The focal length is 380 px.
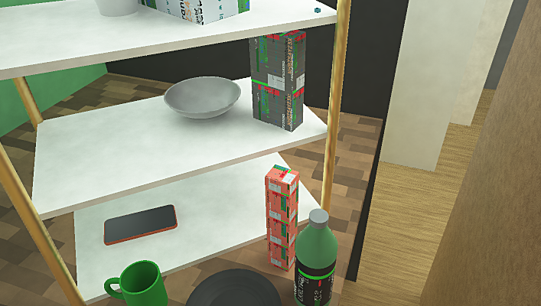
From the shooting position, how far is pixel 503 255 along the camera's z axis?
2.404 ft

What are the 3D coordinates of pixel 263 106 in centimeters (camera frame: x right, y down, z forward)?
(-1.3, -8.9, 72.4)

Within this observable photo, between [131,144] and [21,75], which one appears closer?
[21,75]

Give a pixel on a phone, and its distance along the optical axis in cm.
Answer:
[139,224], 82.2 cm

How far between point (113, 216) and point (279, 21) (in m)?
0.575

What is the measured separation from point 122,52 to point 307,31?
0.722 meters

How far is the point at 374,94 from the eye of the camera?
44.83 inches

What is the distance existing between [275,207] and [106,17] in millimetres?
406

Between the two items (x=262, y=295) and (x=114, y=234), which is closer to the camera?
(x=262, y=295)

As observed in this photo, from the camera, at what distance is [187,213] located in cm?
85.8

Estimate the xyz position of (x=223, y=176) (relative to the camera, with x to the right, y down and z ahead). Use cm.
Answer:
(-11.8, 5.8, 95.5)

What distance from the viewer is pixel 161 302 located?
0.670m

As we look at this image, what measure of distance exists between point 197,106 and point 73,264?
399 millimetres

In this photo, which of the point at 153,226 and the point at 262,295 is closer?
the point at 262,295

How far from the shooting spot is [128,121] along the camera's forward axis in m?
0.757

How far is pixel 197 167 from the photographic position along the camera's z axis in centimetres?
63.6

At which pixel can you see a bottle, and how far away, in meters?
(314, 263), 0.594 meters

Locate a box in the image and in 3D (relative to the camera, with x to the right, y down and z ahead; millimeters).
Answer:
[278,78], at (15, -132, 665)

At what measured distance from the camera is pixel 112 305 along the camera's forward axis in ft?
2.287

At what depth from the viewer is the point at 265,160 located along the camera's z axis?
1003 mm
